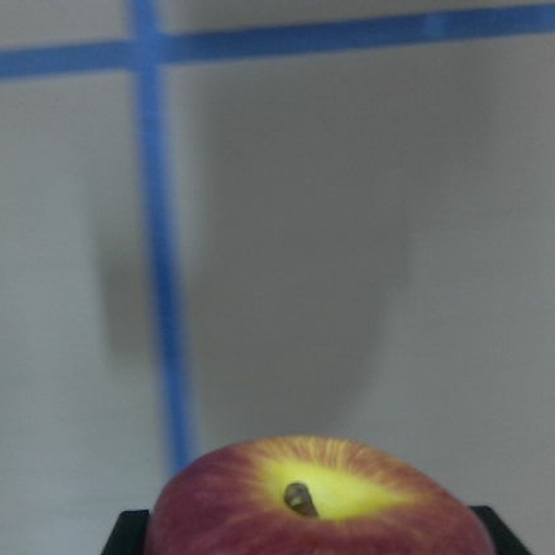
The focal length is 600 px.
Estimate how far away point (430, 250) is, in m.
0.24
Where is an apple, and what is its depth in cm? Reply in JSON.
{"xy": [293, 527], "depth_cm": 12.4}
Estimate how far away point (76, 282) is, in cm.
22.7
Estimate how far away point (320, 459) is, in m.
0.15
